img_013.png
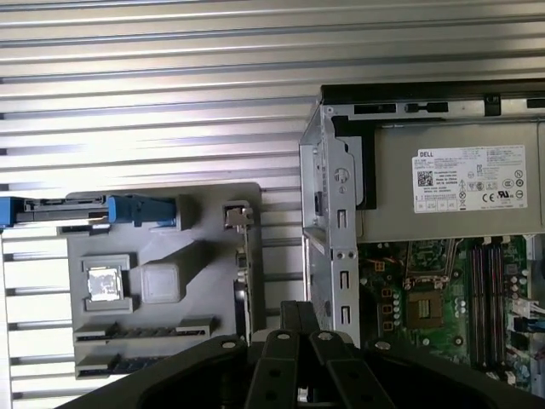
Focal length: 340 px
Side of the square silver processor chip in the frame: left.
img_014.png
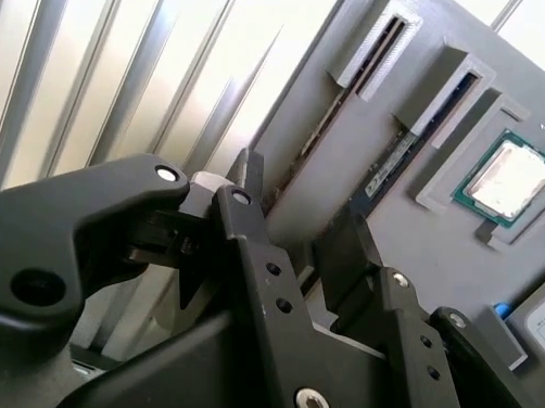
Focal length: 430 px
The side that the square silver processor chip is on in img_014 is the right.
